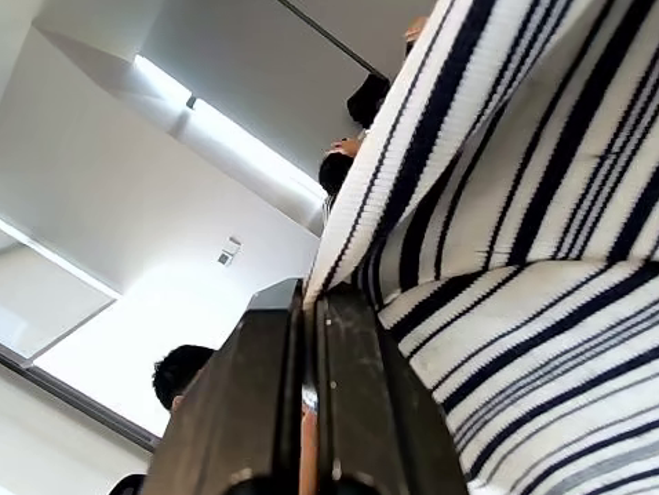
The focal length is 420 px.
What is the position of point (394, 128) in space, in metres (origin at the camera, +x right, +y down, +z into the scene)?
(0.011, -0.020, 0.073)

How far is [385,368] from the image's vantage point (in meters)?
0.064

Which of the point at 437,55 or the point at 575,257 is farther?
the point at 575,257

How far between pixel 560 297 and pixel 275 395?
7.7cm

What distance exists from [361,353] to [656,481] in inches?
4.05

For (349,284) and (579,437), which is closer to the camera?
(349,284)

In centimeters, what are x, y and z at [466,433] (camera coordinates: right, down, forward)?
(3.9, 5.3, 11.6)

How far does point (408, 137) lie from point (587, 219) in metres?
0.053

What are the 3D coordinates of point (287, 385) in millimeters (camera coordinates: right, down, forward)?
(-6, 21, 62)

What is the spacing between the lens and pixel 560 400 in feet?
0.358

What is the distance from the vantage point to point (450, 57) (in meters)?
0.069

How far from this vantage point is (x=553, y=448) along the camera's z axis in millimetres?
114

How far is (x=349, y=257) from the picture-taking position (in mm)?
81

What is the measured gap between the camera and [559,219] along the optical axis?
98 mm

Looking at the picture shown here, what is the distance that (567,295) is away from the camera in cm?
10.2

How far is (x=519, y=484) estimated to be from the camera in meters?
0.122

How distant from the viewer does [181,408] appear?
2.36 inches

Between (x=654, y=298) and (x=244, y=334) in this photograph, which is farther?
(x=654, y=298)

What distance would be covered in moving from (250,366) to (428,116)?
0.166 ft

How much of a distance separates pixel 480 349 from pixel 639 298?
0.125 feet
